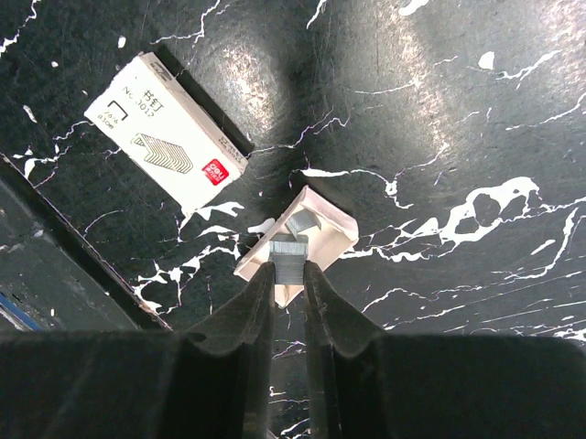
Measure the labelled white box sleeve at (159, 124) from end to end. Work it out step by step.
Physical size ~ 5.2 cm
Edges: (114, 79), (222, 187)
Size in pixels = sqrt((222 - 114)**2 + (187 - 79)**2) = 153 px
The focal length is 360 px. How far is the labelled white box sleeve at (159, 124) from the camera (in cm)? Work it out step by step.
Distance = focal length * physical size / size in pixels = 360 * 5.2 / 153 = 12.2 cm
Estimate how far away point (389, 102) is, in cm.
13.7
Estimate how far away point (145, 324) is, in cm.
21.5
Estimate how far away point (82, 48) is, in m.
0.134
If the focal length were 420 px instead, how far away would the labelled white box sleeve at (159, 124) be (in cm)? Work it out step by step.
Distance = focal length * physical size / size in pixels = 420 * 5.2 / 153 = 14.3 cm
